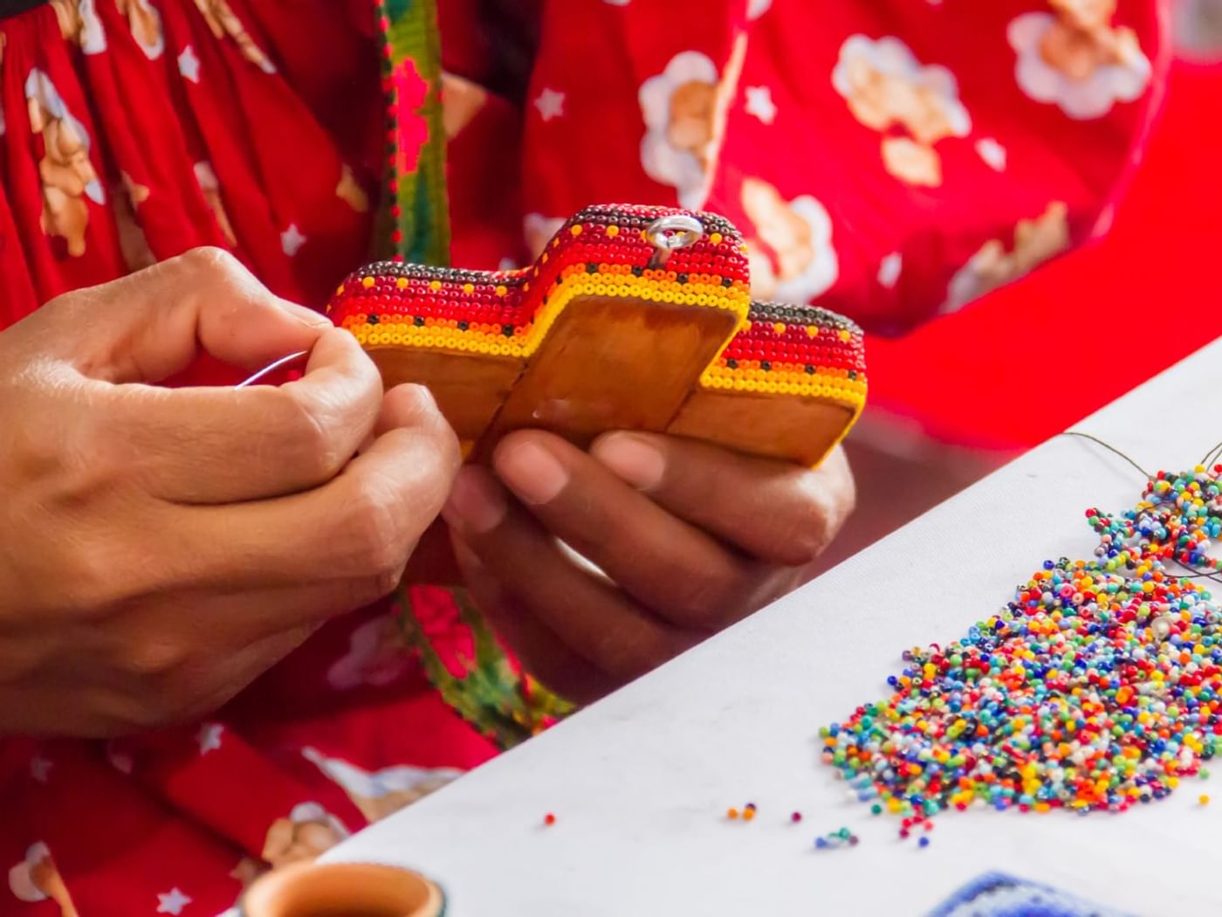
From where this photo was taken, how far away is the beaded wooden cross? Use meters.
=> 0.414
